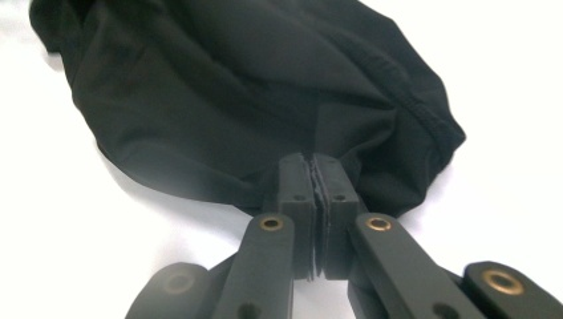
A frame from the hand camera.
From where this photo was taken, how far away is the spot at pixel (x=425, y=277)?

5.2 cm

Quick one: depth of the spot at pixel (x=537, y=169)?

15.4 cm

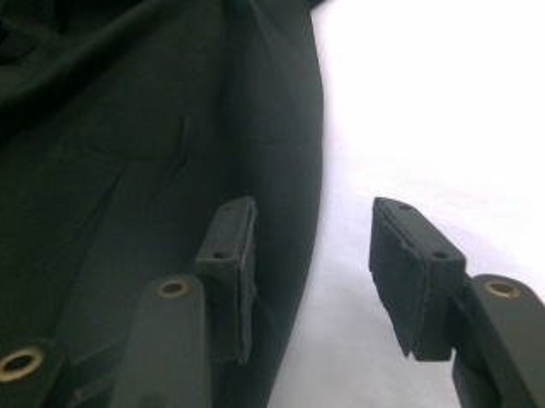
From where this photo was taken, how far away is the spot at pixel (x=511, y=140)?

15.3 cm

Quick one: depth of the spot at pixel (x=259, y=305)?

10.6 cm

